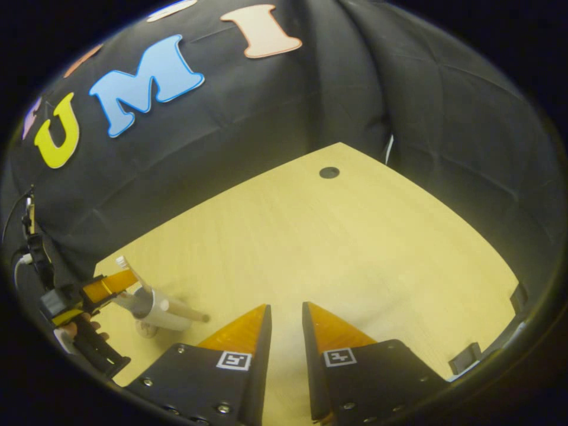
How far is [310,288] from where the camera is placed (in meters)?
0.28

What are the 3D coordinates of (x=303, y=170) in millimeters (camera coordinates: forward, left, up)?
(531, -55, 140)

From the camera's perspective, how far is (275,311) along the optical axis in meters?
0.26

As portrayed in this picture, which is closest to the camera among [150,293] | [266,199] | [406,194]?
[150,293]

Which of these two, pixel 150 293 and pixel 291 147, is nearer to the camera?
pixel 150 293

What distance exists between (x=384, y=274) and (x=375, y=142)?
0.60 meters

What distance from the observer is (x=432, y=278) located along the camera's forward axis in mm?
219

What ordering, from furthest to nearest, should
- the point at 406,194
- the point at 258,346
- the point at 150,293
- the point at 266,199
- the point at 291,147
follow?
the point at 291,147 → the point at 266,199 → the point at 406,194 → the point at 150,293 → the point at 258,346

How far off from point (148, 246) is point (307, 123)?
2.236 ft

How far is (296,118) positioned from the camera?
1.761ft

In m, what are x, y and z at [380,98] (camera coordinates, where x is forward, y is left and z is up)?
(0.517, -0.360, 0.487)

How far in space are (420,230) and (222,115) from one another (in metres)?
0.60

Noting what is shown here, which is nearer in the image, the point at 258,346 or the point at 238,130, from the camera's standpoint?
the point at 258,346

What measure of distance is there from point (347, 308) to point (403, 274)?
0.11 metres

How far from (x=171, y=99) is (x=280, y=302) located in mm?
661

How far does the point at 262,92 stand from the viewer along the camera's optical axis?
0.46 metres

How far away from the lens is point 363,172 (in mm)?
450

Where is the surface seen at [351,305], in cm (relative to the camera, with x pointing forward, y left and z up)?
(24.1, -10.1, -15.7)

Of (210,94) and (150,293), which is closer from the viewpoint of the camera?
(150,293)

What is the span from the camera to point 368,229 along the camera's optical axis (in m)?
0.33

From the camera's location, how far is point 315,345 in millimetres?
86

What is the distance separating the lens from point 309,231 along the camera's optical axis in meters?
0.37

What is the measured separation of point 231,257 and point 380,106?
74.9 centimetres
